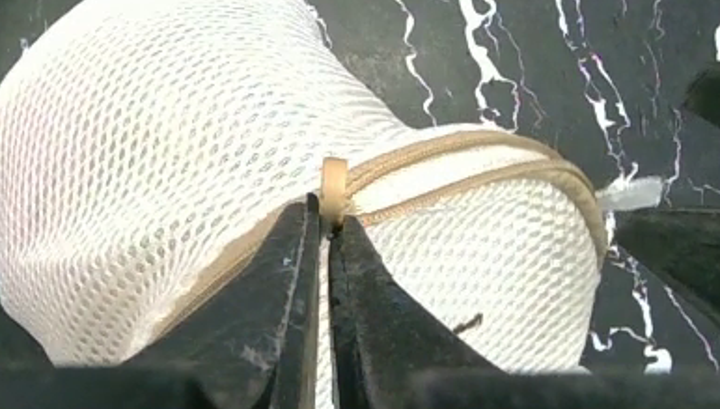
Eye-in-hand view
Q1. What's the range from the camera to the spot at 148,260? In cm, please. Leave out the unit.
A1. 19.4

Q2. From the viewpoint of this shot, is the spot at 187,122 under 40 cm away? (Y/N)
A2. Y.

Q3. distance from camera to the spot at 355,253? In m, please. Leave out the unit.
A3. 0.122

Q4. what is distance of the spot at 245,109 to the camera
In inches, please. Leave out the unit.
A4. 7.9

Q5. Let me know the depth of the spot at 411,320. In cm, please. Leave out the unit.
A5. 9.6

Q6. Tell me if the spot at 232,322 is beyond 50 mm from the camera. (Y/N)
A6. Y.

